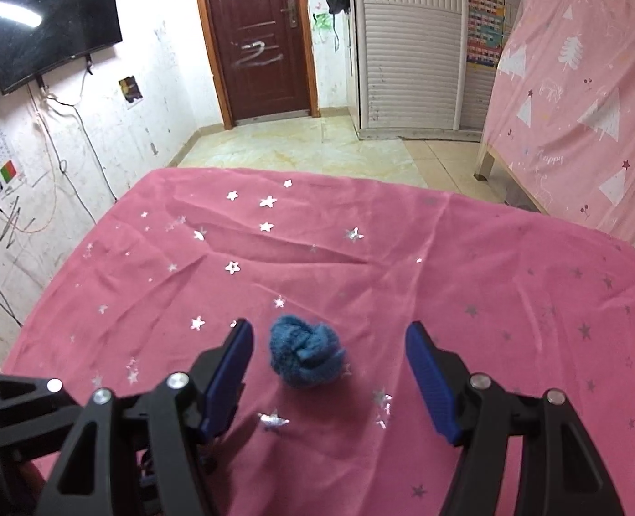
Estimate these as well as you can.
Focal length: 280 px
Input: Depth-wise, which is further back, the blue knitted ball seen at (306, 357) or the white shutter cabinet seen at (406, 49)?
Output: the white shutter cabinet
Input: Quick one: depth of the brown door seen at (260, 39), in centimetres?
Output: approx. 182.8 centimetres
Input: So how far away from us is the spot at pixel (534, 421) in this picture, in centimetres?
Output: approx. 5.4 centimetres
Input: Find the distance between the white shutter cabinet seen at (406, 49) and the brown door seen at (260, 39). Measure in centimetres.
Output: approx. 125.3 centimetres
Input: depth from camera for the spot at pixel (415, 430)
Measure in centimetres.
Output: approx. 10.4 centimetres
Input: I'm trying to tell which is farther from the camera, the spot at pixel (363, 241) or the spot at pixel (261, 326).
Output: the spot at pixel (363, 241)
